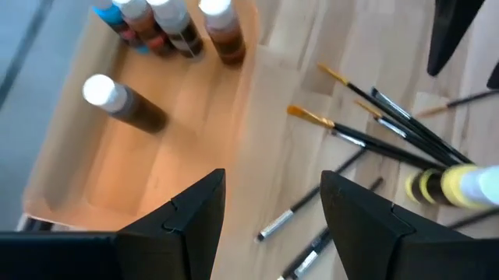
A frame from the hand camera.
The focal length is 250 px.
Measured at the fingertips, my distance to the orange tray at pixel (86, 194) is 28 centimeters.
